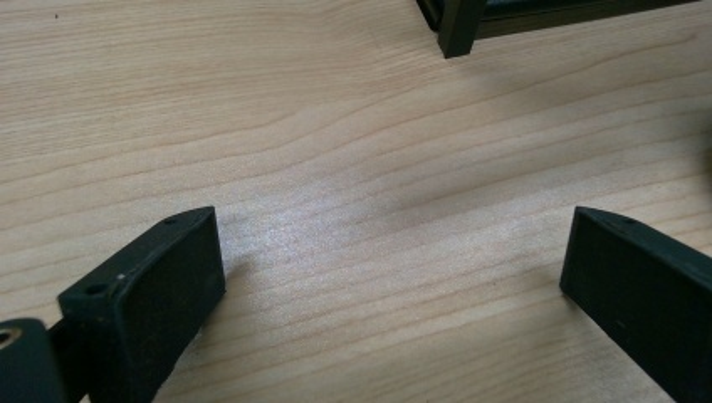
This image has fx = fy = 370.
**Question:** Distance from camera to point (x=531, y=167): does it exceed 28 centimetres?
**Answer:** no

**Question:** Report the depth value at point (x=188, y=281). [centimetres] Number only.
**Answer:** 7.9

**Question:** So how far away from us is point (x=321, y=136) in this picture (centimetres)? Number only.
**Answer:** 14.8

**Question:** What depth would a depth sensor at the camera report for point (x=177, y=104) (centimetres)? Number only.
**Answer:** 15.0

